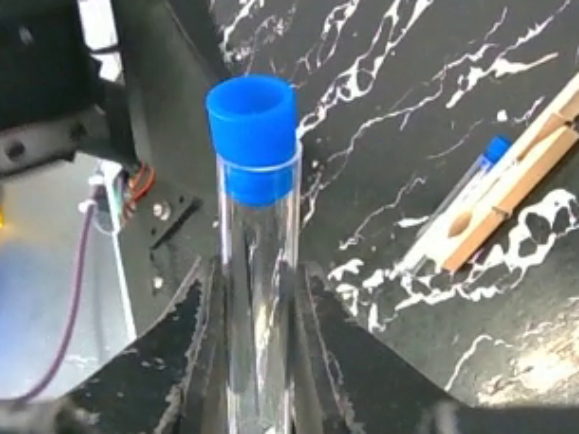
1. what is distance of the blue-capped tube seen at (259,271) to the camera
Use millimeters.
About 119 mm.
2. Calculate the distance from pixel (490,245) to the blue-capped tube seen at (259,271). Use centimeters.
About 26.2 cm.
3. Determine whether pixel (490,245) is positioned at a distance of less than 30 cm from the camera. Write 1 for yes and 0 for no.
0
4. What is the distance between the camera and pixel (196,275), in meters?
About 0.131 m.
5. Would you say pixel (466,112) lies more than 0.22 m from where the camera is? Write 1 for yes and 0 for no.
1
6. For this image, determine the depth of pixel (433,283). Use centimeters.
About 38.1 cm.
